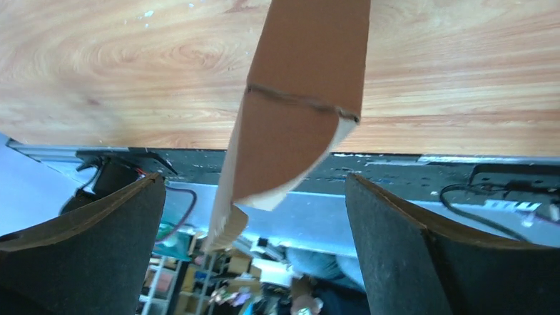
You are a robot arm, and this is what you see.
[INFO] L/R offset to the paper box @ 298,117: Right: 2.4 cm
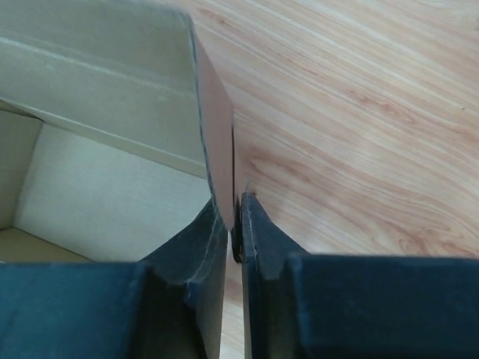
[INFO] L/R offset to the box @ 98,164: Left: 9.7 cm
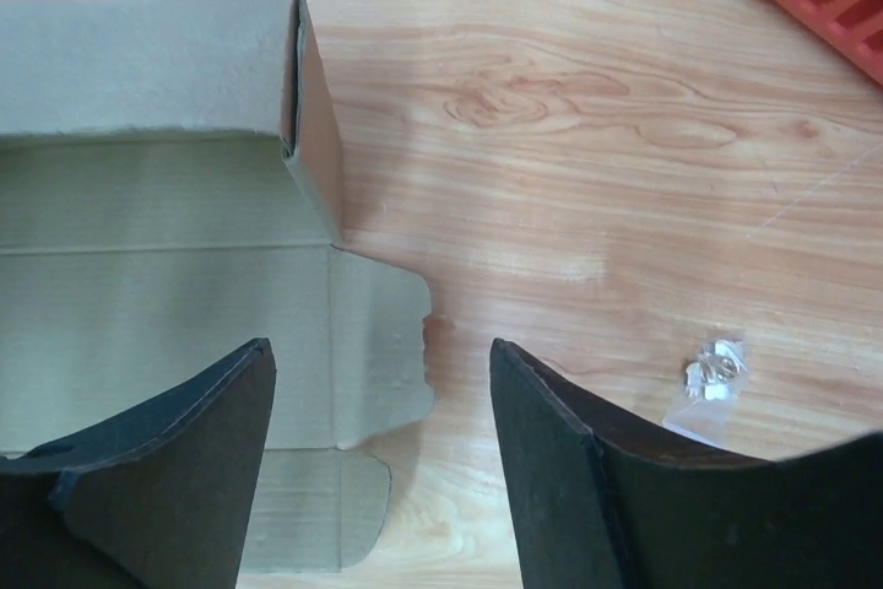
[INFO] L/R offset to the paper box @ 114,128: Left: 6.5 cm
